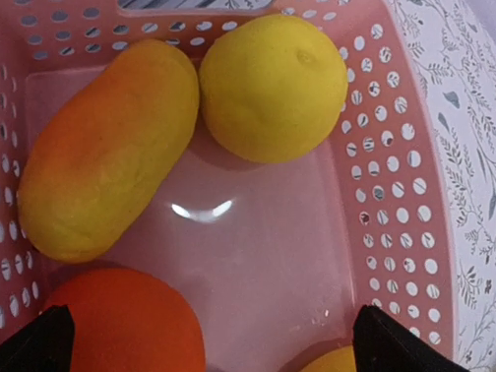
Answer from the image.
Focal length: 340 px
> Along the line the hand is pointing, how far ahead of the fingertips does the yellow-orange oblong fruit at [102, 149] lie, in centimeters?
~5 cm
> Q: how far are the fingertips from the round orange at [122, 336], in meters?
~0.04 m
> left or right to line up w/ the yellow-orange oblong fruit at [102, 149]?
left
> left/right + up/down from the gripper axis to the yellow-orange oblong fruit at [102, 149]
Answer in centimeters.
4 cm left, then 4 cm up
